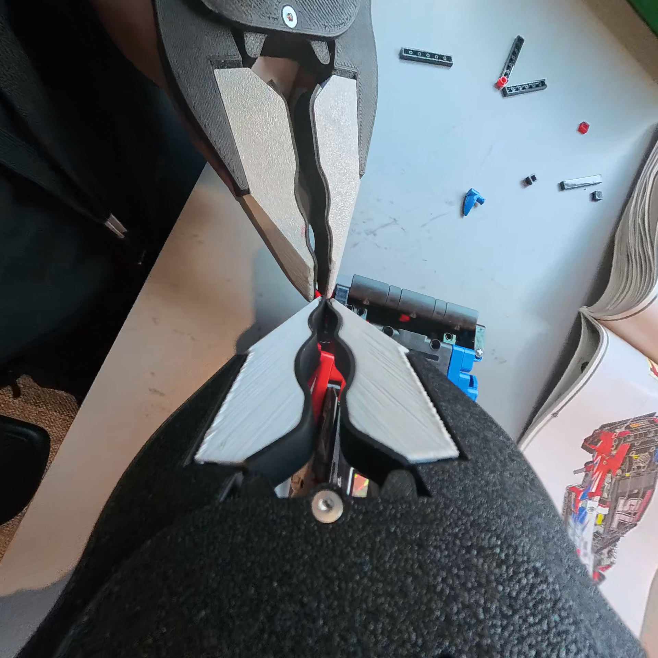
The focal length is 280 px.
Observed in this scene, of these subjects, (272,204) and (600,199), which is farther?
(600,199)

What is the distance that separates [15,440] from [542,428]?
1.282 ft

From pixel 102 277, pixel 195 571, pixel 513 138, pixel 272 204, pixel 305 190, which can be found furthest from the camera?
pixel 513 138

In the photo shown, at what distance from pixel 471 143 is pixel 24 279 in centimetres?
33.7

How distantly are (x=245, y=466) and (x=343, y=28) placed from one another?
0.525 feet

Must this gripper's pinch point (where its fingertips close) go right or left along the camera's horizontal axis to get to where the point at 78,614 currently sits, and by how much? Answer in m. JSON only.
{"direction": "left", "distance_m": 0.038}

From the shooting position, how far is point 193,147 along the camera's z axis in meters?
0.207

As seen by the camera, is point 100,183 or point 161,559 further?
point 100,183

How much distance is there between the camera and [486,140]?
0.799ft

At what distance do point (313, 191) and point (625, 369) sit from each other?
0.917ft

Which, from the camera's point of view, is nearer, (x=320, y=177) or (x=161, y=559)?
(x=161, y=559)

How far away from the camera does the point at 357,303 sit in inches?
6.59

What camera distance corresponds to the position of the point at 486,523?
5.2 centimetres

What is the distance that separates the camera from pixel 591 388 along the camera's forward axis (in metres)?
0.220

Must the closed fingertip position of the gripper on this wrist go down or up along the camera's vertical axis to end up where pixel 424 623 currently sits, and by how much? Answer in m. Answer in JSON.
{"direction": "down", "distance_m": 0.055}

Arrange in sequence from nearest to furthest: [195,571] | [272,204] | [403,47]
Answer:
[195,571], [272,204], [403,47]

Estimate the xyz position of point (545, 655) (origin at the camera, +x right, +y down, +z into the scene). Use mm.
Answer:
(28, 43, 36)

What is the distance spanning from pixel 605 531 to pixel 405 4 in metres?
0.487

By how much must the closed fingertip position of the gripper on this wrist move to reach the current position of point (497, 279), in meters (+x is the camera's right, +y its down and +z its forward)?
(0.147, -0.029, 0.087)

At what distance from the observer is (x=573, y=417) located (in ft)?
0.741

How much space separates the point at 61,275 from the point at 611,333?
0.407 m

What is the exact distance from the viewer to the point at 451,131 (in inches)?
9.32

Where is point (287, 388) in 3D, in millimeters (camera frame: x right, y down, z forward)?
(-12, 18, 82)

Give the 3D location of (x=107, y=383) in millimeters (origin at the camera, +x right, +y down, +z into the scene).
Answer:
(-141, 35, 176)

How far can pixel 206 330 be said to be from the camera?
7.48 inches

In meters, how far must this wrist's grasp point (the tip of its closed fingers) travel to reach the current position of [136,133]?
0.170

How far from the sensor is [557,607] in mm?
40
